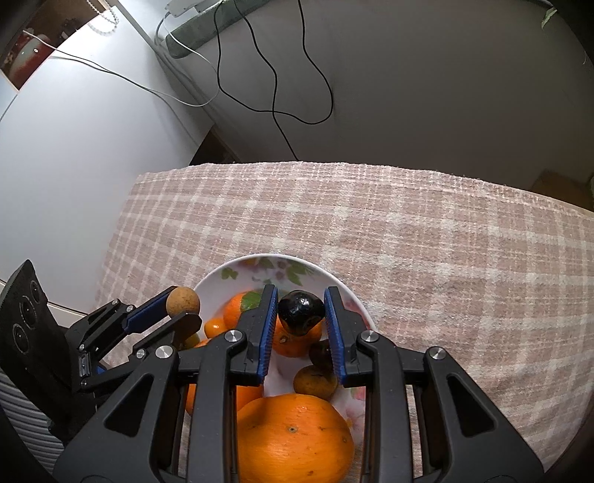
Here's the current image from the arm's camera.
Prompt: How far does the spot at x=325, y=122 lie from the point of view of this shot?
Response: 505 mm.

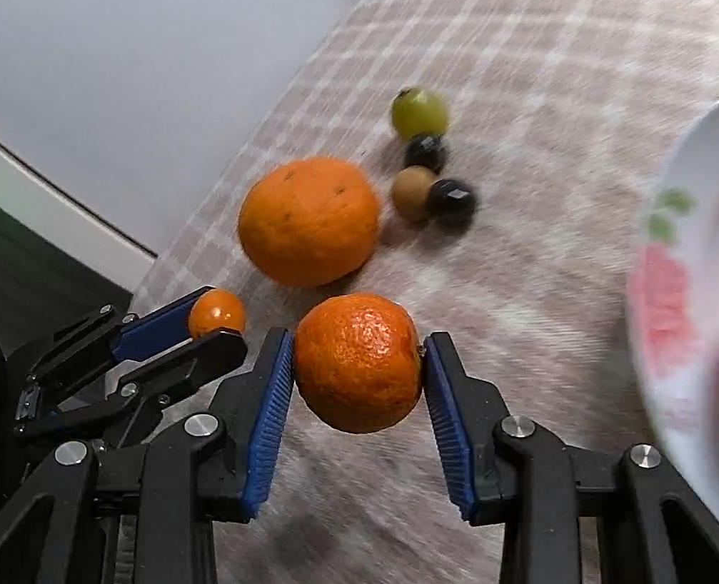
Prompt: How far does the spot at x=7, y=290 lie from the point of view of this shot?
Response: 382 mm.

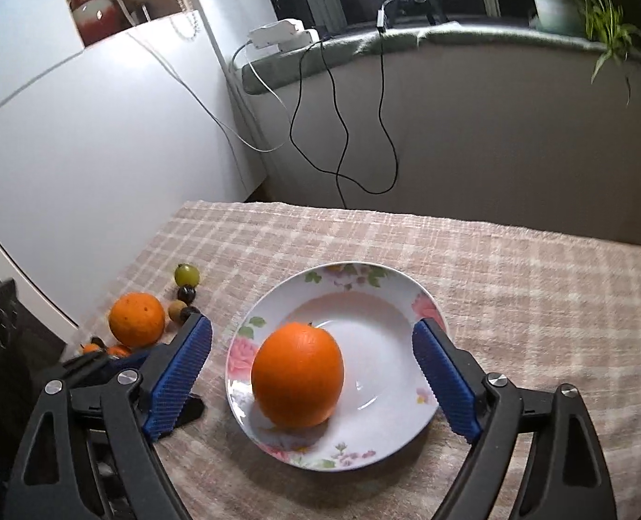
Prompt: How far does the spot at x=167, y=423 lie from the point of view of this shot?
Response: 67 mm.

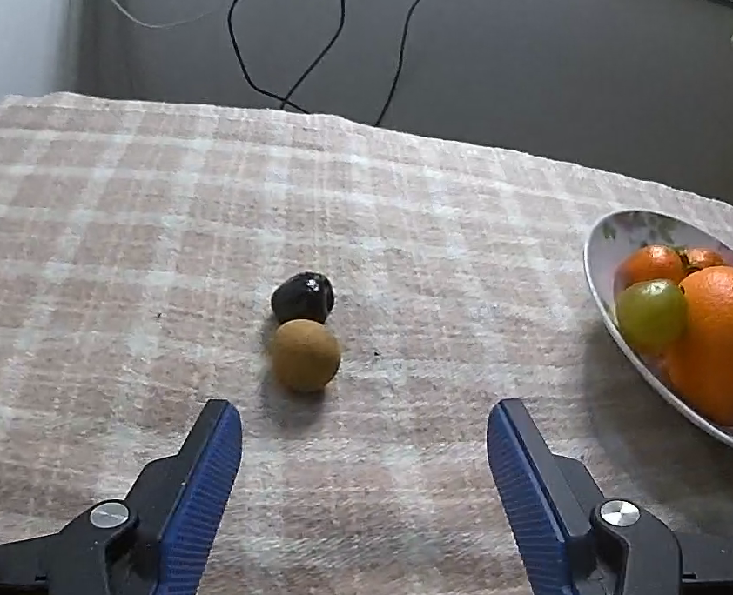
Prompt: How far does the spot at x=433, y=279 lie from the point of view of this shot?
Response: 261 mm.

